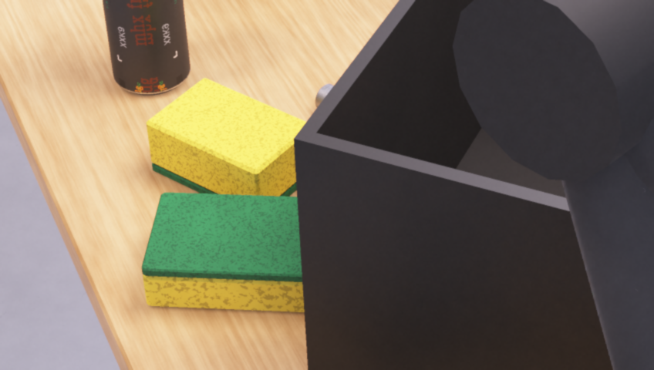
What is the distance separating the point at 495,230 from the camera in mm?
771

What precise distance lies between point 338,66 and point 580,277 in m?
0.40

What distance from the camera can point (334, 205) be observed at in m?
0.81

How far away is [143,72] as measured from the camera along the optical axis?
1.09m

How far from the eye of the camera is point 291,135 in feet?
3.29

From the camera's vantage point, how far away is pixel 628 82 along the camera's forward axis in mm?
548

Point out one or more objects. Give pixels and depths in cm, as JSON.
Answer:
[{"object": "sponge", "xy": [224, 253], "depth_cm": 93.8}]

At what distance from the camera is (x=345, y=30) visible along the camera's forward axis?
116.0 cm

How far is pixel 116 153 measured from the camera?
1061 mm

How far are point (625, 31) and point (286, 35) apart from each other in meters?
0.62

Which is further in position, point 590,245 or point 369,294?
point 369,294

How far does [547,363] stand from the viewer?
2.659 feet

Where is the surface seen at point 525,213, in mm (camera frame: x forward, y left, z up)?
(756, -92, -13)

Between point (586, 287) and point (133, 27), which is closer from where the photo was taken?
point (586, 287)

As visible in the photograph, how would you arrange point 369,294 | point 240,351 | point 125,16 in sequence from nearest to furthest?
point 369,294, point 240,351, point 125,16

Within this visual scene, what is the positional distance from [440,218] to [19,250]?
1388mm

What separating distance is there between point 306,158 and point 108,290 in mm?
217

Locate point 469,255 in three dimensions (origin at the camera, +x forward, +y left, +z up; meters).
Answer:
(0.788, -0.068, -0.034)
